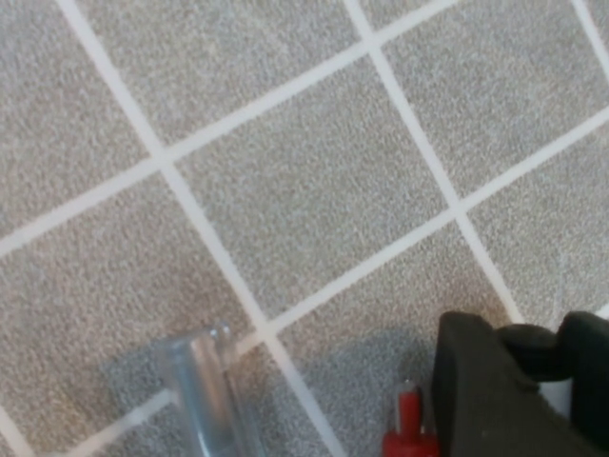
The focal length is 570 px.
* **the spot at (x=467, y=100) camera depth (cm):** 12.2
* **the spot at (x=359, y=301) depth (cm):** 11.7
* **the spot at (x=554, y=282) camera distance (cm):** 12.7
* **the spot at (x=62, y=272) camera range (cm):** 10.4
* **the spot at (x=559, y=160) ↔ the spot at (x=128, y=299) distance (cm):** 9.5
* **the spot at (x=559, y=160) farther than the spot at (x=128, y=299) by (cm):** 2.0
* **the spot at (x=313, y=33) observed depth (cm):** 11.4
